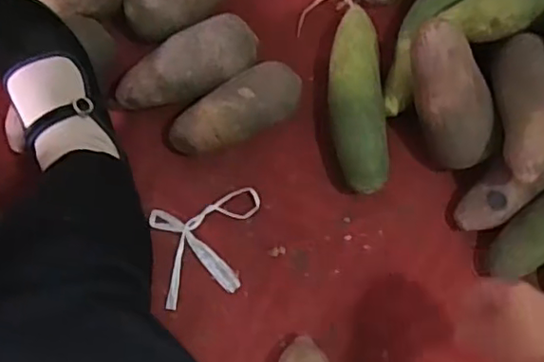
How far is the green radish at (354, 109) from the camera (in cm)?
67.8
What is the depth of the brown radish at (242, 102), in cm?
66.9
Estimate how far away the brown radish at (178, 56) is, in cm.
67.5
